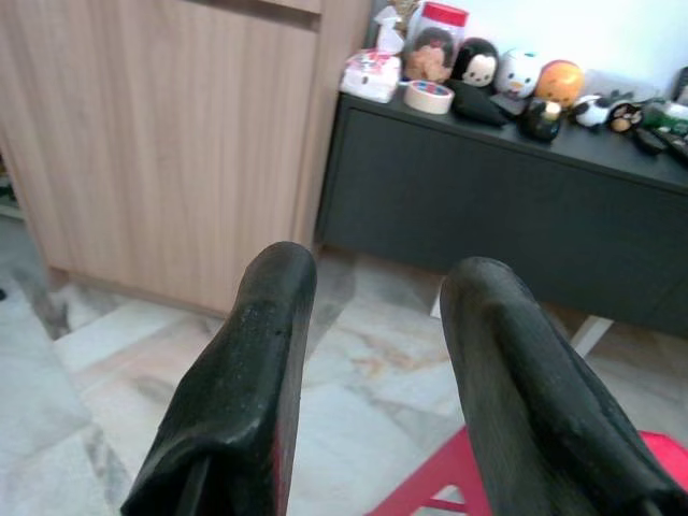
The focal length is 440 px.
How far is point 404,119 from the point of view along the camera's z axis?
2.621ft

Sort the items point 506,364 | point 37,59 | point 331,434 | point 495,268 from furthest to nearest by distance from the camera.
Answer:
point 331,434 > point 37,59 > point 495,268 > point 506,364

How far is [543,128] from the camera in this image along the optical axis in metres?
0.822

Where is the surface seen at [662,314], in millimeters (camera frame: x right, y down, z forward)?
(707, 129, 941)

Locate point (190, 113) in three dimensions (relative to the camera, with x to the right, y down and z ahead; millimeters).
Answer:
(-240, -225, 679)

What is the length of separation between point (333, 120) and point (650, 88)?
32.62 inches

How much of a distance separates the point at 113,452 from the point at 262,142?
1.965 ft

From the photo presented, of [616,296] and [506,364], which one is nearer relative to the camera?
[506,364]

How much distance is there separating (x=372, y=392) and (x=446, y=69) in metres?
0.731

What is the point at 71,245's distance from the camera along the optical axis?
896 mm

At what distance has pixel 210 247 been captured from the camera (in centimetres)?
83.8

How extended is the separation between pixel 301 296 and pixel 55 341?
3.332ft

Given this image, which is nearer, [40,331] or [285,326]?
[285,326]

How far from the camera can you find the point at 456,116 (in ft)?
2.729

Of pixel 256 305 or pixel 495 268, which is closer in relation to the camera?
pixel 256 305

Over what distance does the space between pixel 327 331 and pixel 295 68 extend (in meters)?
0.646

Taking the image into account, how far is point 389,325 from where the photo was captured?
1.131 m

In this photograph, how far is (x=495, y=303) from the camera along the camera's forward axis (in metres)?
0.078

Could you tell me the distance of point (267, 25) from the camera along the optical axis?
584 mm

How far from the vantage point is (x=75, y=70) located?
2.194 ft

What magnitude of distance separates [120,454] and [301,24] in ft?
2.501

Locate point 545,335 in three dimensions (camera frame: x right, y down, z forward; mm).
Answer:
(32, 13, 68)

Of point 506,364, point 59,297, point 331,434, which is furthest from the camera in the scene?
point 59,297
